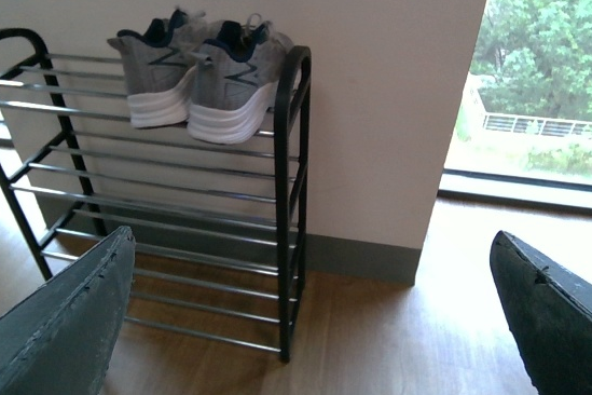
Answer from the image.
Q: Does the extended centerline of the gripper come within 4.8 cm of the sneakers seen at (229, 87)?
[a] No
[b] Yes
A: a
Q: How much more forward travel do the fingers need to be level with the sneakers seen at (229, 87)?
[a] 22.5 cm
[b] 34.0 cm
A: b
